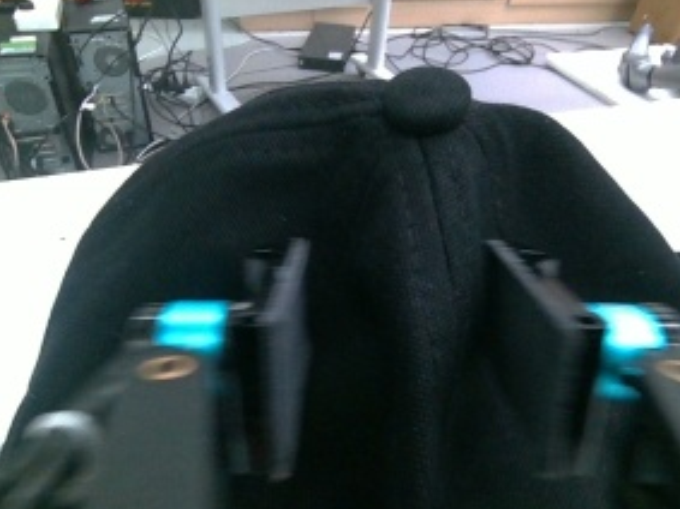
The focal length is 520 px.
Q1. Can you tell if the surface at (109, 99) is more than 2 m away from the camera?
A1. No.

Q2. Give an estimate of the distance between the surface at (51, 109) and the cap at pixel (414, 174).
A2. ~1.33 m.

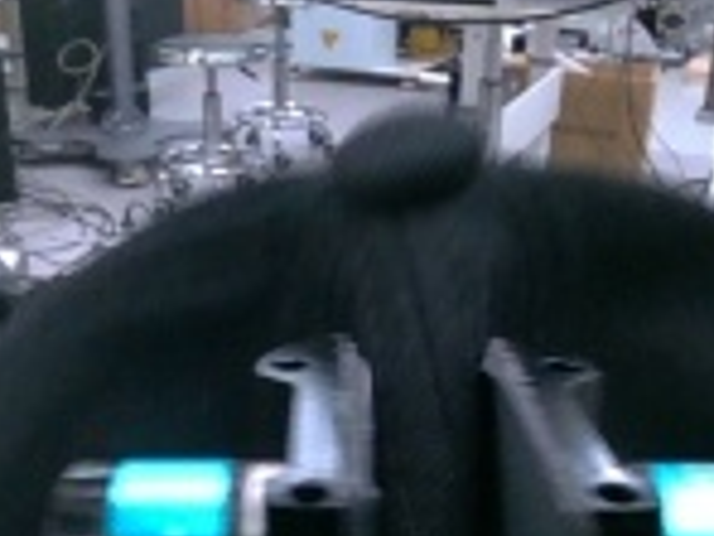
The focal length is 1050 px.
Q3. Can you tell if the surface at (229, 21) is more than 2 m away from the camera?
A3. Yes.

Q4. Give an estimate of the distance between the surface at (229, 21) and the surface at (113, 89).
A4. ~0.50 m.

